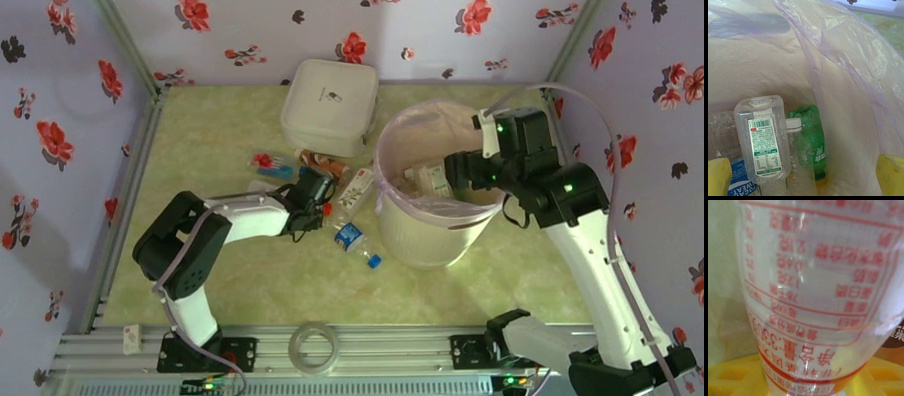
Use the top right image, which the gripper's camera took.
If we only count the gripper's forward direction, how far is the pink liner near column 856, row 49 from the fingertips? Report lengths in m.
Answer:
Something like 0.077 metres.
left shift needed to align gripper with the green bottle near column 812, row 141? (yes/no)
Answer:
No.
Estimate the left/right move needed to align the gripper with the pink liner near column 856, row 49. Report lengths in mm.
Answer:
It's 45 millimetres right.
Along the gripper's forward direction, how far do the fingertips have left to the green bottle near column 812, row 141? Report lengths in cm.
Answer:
Still 18.2 centimetres.
